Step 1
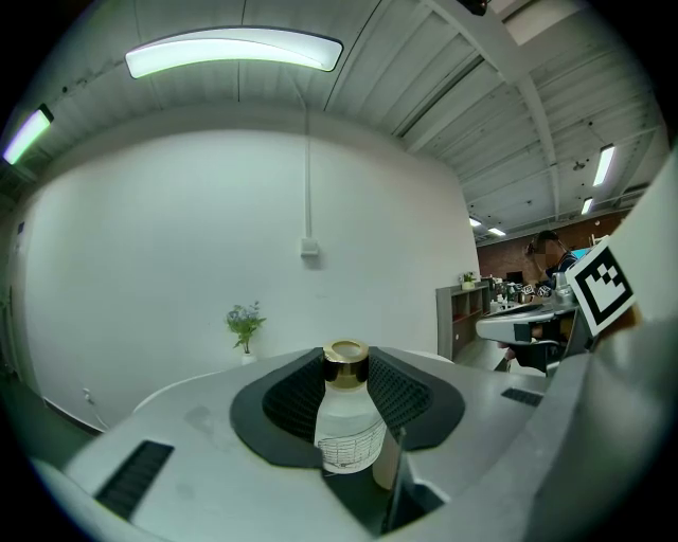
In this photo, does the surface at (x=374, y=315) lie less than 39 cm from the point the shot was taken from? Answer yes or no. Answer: No.
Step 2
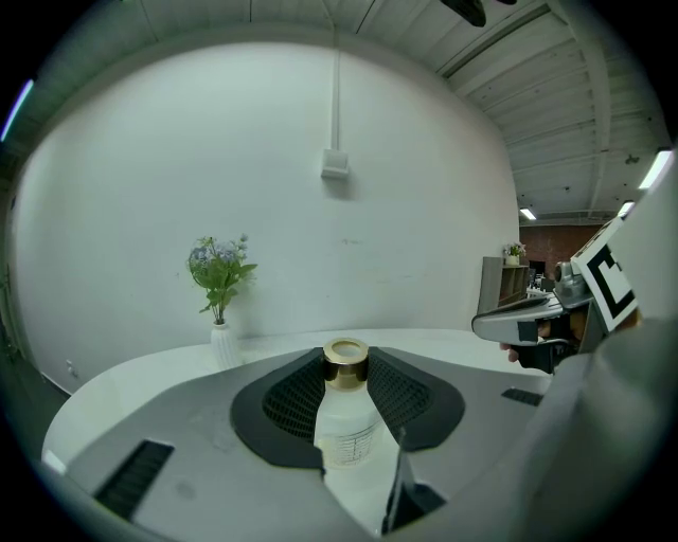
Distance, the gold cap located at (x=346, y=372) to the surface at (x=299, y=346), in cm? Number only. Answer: 38.2
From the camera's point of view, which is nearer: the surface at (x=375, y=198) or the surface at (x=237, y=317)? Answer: surface at (x=237, y=317)
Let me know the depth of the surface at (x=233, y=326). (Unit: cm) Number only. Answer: 43.7
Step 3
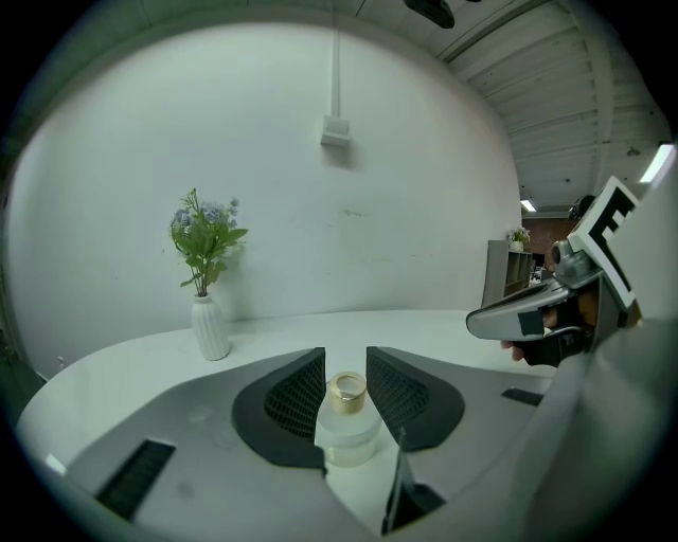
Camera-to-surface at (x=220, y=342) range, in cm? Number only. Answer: 24.2
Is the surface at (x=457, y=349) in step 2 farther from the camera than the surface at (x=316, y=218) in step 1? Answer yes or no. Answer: No.
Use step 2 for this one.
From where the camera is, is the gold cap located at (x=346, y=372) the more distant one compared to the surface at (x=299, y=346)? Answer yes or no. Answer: No.
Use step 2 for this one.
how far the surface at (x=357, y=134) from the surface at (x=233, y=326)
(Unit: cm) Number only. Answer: 80.5
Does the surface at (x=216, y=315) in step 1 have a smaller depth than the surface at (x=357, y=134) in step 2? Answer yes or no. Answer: No.
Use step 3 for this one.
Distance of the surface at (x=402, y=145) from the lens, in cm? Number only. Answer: 49.8
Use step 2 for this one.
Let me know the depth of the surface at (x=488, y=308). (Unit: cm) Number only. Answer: 76.2
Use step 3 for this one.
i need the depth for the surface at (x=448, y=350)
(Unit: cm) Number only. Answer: 27.6
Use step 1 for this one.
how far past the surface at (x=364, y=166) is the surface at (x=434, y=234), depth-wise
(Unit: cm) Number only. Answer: 18.9
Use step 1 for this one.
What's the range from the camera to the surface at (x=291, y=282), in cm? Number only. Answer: 77.3
